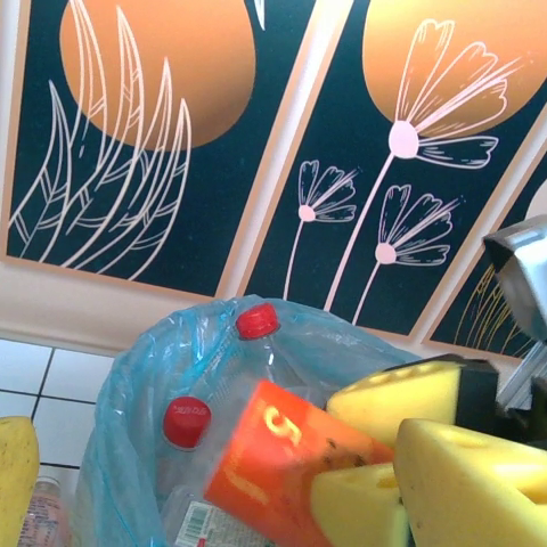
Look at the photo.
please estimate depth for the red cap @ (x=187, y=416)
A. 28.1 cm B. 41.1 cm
A. 28.1 cm
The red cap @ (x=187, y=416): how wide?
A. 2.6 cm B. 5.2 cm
A. 2.6 cm
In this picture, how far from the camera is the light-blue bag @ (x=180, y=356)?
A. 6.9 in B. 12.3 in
B. 12.3 in
